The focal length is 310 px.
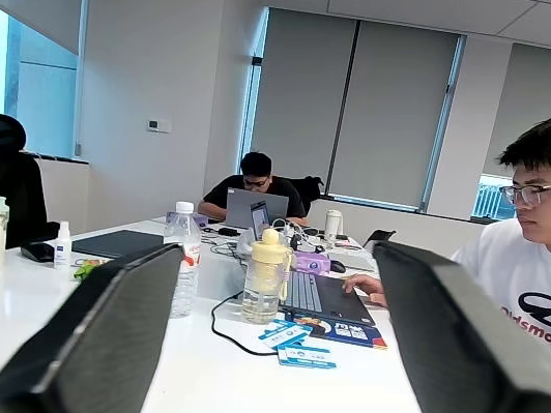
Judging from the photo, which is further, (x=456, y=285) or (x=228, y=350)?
(x=228, y=350)

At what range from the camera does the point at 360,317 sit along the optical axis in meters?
0.729

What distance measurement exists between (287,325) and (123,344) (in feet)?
1.996

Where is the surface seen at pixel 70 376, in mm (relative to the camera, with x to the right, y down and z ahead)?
(-35, 29, 53)

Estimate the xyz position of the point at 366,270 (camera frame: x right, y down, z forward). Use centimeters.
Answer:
(37.0, 26.3, 125.7)

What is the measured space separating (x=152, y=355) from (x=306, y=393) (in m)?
0.432

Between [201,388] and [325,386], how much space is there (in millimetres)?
185

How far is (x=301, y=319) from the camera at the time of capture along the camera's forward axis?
0.683 metres

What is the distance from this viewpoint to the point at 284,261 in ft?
2.106

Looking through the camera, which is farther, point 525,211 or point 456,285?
point 525,211

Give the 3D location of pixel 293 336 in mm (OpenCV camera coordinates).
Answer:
(35, 255, 595)

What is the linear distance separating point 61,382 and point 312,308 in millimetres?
729

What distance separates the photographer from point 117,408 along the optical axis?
0.065 metres

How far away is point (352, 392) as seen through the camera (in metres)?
0.454

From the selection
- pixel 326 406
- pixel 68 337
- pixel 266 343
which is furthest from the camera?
pixel 266 343

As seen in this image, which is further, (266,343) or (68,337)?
(266,343)

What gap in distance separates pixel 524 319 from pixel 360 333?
14.83 inches

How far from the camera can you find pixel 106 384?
0.203 ft

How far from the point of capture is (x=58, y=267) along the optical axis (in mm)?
767

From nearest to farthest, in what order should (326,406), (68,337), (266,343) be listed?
(68,337)
(326,406)
(266,343)

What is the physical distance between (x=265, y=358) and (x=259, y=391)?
8.4 cm

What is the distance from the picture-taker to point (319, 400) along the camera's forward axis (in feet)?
1.403

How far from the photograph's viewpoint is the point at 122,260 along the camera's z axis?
3.09 inches
